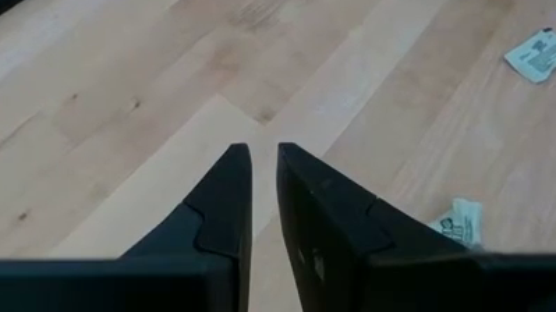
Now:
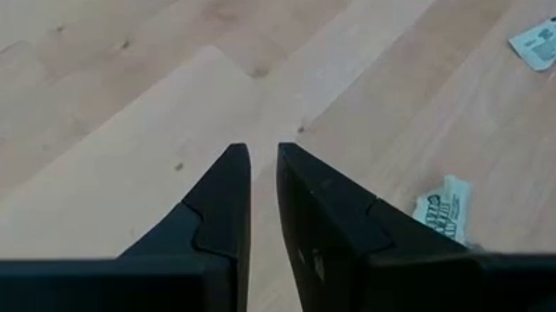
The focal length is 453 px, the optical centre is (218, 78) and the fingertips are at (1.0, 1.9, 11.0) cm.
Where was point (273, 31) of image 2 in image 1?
[274, 74]
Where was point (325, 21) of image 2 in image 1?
[323, 59]
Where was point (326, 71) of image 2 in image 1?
[328, 108]
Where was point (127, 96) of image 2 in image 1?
[143, 154]
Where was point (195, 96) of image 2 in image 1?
[207, 147]
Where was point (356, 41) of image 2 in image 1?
[354, 75]
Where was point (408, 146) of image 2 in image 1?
[416, 173]
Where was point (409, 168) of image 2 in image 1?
[418, 194]
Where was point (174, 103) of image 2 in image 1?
[187, 156]
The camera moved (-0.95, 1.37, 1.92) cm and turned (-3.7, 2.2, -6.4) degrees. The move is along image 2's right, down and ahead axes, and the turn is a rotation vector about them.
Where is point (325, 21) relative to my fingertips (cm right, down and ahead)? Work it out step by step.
Same point in image 1: (323, 59)
Lens distortion: small
Corrected for the turn = (323, 59) rotated by (3.7, -2.2, 6.4) degrees = (308, 41)
Parallax in y = 41 - 21 = 20 px
Pixels from centre = 41 - 78 = -37 px
Depth = (focal length * move down - pixels from centre * move ahead) / parallax = (453 * 1.37 - (-37) * 1.92) / 20 = (620.61 - (-71.04)) / 20 = 691.65 / 20 = 34.6 cm
Right of the camera = (x - centre x) * depth / focal length = (325 - 218) * 34.6 / 453 = 8.2 cm
Down from the camera = (y - centre y) * depth / focal length = (21 - 78) * 34.6 / 453 = -4.4 cm
From the fingertips = (right, down, depth) - fingertips = (8.2, -4.4, 34.6) - (1.0, 1.9, 11.0) = (7.2, -6.3, 23.6) cm
Between the fingers? no
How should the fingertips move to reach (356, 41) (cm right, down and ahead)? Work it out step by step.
Same point in image 1: (354, 75)
Lens distortion: small
Corrected for the turn = (354, 75) rotated by (3.7, -2.2, 6.4) degrees = (337, 60)
Parallax in x = 337 - 356 = -19 px
Pixels from centre = 337 - 218 = 119 px
Depth = (focal length * move right - pixels from centre * move ahead) / parallax = (453 * (-0.95) - 119 * 1.92) / (-19) = (-430.35 - 228.48) / (-19) = -658.83 / (-19) = 34.7 cm
Right of the camera = (x - centre x) * depth / focal length = (356 - 218) * 34.7 / 453 = 10.6 cm
Down from the camera = (y - centre y) * depth / focal length = (41 - 78) * 34.7 / 453 = -2.8 cm
From the fingertips = (right, down, depth) - fingertips = (10.6, -2.8, 34.7) - (1.0, 1.9, 11.0) = (9.6, -4.7, 23.7) cm
Between the fingers? no
